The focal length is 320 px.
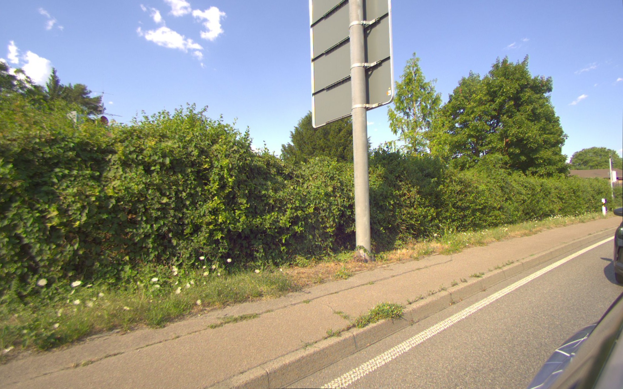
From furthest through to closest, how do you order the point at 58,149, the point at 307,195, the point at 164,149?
the point at 307,195
the point at 164,149
the point at 58,149

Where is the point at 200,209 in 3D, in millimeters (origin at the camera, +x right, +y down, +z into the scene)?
(-1595, 269, 4825)

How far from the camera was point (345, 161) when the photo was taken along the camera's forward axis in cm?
890

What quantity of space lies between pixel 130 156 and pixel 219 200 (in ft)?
4.43

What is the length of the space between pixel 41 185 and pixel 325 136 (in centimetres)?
1550

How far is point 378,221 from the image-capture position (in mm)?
7912

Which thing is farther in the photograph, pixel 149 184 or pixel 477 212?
pixel 477 212

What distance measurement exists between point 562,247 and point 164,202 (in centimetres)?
909

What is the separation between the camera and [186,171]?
4.84 m

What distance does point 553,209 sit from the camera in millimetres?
16484

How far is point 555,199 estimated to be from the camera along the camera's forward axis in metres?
17.1

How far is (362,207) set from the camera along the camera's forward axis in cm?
647

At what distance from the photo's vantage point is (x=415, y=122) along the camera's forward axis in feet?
58.2

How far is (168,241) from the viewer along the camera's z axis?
4.70 m

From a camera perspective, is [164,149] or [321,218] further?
[321,218]

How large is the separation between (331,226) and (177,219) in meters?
3.02

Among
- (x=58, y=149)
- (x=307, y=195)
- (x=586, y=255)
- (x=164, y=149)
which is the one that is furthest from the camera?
(x=586, y=255)

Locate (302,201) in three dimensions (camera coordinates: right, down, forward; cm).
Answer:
(-8, 20, 614)

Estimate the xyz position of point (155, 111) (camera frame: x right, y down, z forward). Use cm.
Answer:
(-275, -137, 583)

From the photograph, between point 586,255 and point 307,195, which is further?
point 586,255

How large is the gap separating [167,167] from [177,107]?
222 cm

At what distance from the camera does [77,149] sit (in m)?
4.27

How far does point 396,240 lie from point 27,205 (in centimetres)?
679
